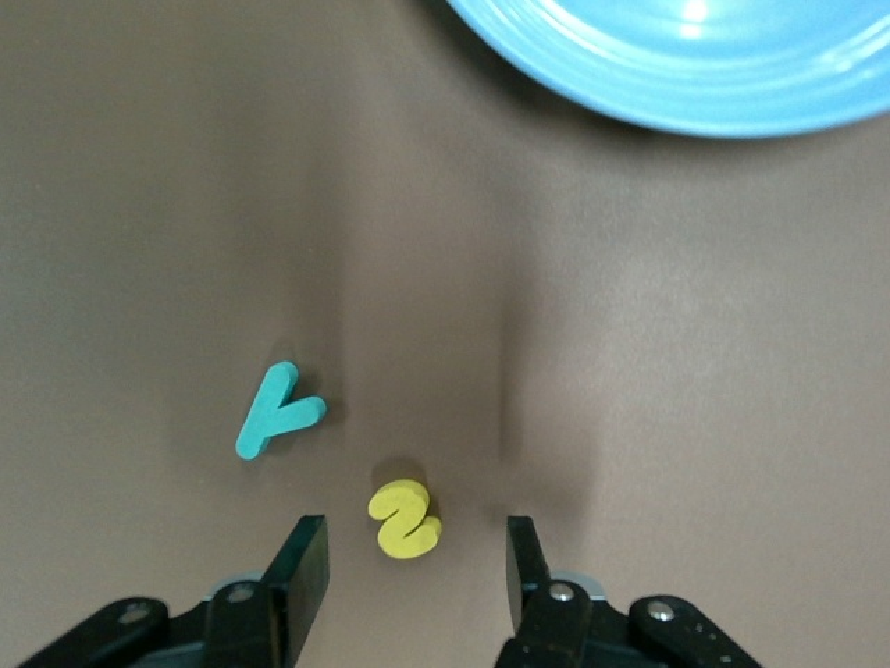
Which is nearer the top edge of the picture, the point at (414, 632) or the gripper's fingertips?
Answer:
The gripper's fingertips.
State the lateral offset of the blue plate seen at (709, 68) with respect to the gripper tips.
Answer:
Right 0.084 m.
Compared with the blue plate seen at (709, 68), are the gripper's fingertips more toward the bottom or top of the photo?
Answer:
Bottom.
